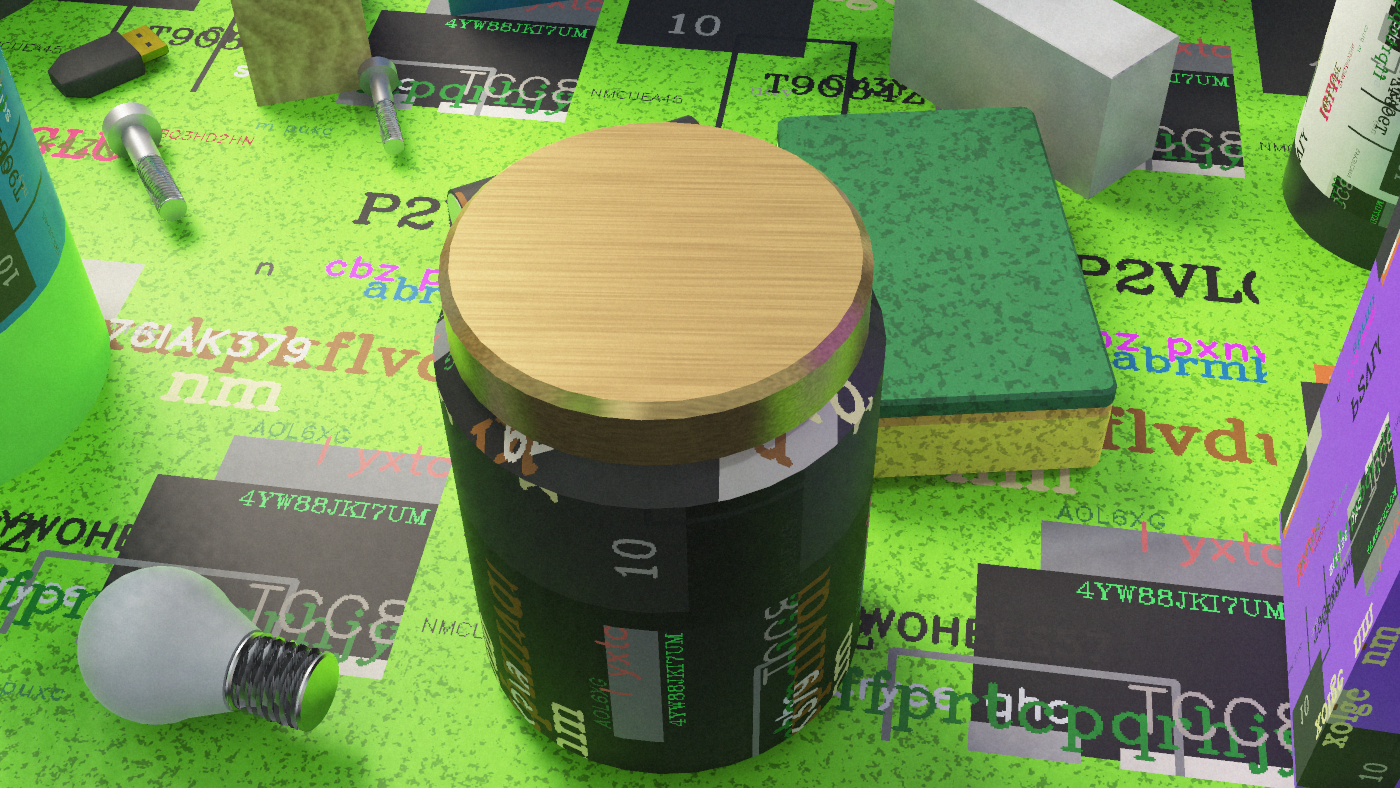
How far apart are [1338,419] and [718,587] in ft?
0.453

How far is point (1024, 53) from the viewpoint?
45.3 centimetres

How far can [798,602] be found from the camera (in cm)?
30.8

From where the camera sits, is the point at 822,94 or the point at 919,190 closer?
the point at 919,190

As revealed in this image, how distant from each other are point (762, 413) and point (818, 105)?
24.2cm

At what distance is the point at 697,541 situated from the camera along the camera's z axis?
28.2 cm

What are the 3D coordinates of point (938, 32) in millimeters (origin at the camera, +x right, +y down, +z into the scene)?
(67, -102, 476)

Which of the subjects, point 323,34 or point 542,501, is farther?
point 323,34

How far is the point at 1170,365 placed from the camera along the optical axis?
41.9cm

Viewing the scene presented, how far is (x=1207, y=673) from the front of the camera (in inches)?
14.07

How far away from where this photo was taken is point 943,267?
40.4 centimetres

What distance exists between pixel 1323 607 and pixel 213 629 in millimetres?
221

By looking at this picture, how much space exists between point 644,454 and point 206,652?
0.117 meters

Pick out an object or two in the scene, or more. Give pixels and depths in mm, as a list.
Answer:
- bolt (381, 89): 487 mm
- sponge (969, 290): 399 mm

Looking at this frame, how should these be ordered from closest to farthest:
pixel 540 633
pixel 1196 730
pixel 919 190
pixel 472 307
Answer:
1. pixel 472 307
2. pixel 540 633
3. pixel 1196 730
4. pixel 919 190

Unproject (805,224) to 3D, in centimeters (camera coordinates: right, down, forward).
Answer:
(1.8, -2.9, 29.2)

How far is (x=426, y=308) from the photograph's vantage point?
437 mm

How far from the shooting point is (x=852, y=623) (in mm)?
340
